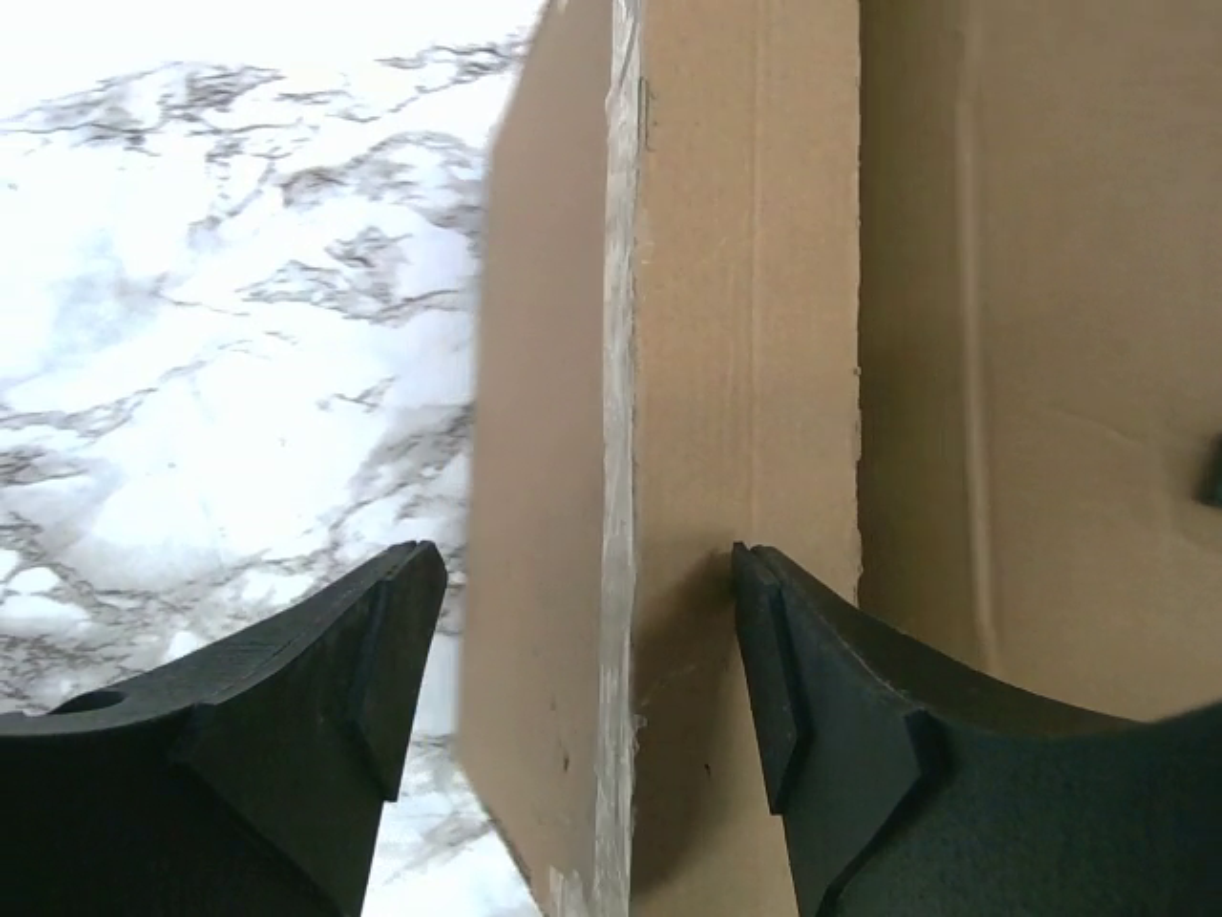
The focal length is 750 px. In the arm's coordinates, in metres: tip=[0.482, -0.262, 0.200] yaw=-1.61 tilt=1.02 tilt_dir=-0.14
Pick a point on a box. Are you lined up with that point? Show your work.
Box: pixel (854, 277)
Spot straight below the gripper: (574, 563)
Error right in the picture ~ 0.059 m
Error up in the picture ~ 0.062 m
Picture right, in the arm's axes = (cos(yaw), sin(yaw)) = (cos(-1.61), sin(-1.61)) = (-0.039, -0.999)
Picture up, in the arm's axes = (-sin(yaw), cos(yaw)) = (0.999, -0.039)
Move = error right * picture right + error up * picture up = 0.059 * (-0.039, -0.999) + 0.062 * (0.999, -0.039) = (0.060, -0.061) m
Target = tip + move = (0.482, -0.262) + (0.060, -0.061) = (0.542, -0.323) m
Length of the move = sqrt(0.060**2 + (-0.061)**2) = 0.086 m
Lined up (within 0.02 m)? 0.086 >= 0.02, so no
